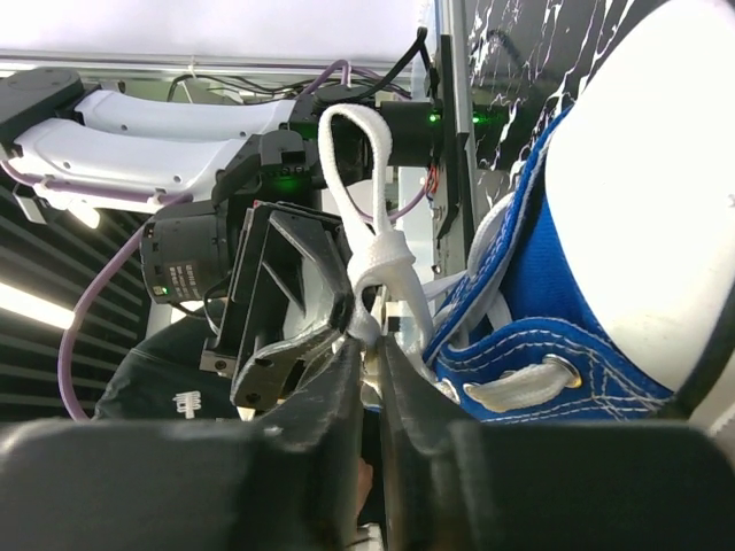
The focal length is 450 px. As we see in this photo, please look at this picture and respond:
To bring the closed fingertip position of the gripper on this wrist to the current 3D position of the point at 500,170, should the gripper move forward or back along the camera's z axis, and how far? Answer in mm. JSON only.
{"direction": "forward", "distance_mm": 132}

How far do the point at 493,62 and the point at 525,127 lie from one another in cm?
9.0

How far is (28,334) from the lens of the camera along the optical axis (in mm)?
2696

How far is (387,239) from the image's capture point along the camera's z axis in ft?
0.467

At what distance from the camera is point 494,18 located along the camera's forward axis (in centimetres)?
30.1

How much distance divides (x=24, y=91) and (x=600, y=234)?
18.90 inches

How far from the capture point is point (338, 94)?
1.312 feet

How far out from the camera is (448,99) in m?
0.410

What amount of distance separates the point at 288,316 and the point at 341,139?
24.6 cm

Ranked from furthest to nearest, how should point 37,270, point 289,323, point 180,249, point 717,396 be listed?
point 37,270 > point 180,249 > point 289,323 > point 717,396

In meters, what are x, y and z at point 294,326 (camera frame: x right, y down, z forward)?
(-0.032, 0.019, 0.188)

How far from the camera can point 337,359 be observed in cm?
11.1

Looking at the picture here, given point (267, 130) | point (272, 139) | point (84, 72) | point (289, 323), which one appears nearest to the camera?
point (289, 323)

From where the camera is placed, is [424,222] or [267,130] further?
[424,222]

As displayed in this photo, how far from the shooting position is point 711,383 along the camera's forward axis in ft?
0.231

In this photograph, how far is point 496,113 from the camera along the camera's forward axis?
290 millimetres

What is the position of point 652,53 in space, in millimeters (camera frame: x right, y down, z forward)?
(46, -37, 73)

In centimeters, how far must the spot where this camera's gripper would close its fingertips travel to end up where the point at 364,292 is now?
1.6

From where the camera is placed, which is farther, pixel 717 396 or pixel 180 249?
pixel 180 249

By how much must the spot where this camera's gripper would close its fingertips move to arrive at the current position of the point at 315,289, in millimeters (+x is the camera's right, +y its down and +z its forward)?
(-19, -16, 15)

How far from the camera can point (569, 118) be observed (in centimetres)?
10.1

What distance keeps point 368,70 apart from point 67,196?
53.9 cm

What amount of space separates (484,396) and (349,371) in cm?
4.3

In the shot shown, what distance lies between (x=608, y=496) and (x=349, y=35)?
2.634 feet

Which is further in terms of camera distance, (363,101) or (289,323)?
(363,101)

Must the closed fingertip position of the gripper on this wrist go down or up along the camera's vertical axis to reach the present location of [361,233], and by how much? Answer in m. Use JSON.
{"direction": "up", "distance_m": 0.034}

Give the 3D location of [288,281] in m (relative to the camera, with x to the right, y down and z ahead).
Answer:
(-0.035, 0.001, 0.188)
